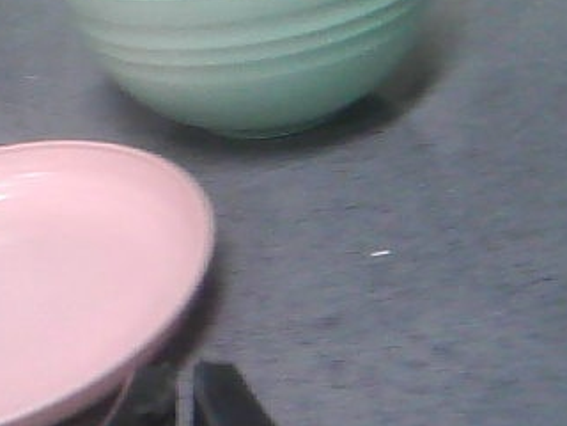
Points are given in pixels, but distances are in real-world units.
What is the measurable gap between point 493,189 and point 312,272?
0.091 meters

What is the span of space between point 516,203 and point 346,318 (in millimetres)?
97

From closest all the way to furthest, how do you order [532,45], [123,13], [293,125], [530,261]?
[530,261], [123,13], [293,125], [532,45]

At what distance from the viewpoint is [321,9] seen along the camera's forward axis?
364 millimetres

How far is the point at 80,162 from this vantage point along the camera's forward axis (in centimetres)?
41.0

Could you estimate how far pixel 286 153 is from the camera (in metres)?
0.435

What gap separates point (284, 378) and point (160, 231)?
98 millimetres

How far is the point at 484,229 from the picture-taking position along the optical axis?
0.363 meters

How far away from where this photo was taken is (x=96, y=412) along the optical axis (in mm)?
296

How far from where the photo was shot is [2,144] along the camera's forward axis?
0.486 metres

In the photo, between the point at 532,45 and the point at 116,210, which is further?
the point at 532,45

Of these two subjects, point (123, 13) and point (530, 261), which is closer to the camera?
point (530, 261)

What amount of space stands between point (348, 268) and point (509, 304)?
62mm

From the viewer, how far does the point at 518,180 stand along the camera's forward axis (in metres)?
0.391

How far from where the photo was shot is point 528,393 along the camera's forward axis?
28.8 centimetres

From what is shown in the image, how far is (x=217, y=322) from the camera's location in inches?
13.09

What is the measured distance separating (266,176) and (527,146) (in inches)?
4.64

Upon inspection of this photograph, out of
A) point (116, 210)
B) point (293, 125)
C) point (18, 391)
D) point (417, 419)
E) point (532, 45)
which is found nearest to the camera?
point (417, 419)

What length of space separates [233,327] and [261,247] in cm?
5.1

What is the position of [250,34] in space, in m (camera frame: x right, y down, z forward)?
(-0.014, -0.074, 0.363)

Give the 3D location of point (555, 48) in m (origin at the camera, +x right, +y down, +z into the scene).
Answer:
(0.145, -0.089, 0.499)

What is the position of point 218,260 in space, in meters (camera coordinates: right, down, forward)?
(-0.027, 0.020, 0.367)

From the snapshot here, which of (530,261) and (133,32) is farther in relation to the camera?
(133,32)
